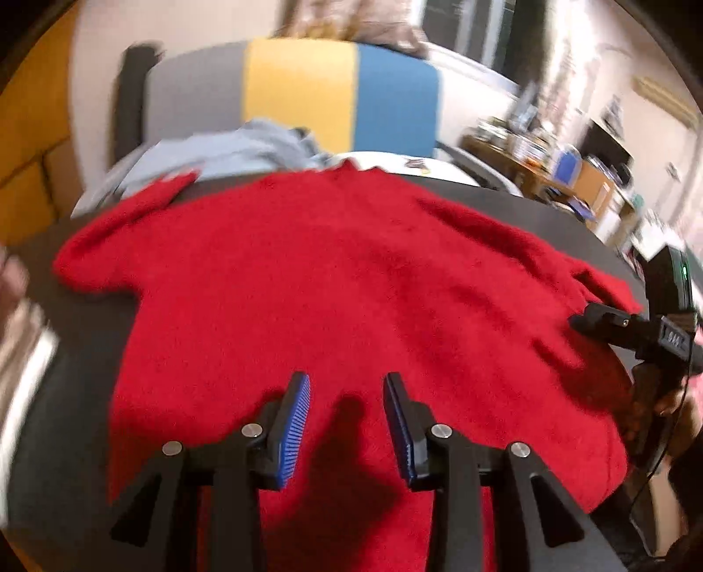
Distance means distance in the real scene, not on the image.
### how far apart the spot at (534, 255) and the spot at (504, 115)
156.4 cm

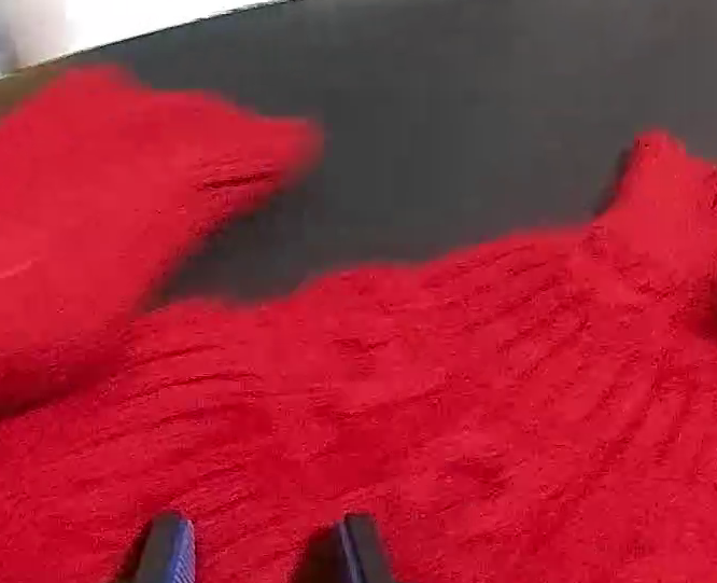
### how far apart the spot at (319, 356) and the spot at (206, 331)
2.6 cm

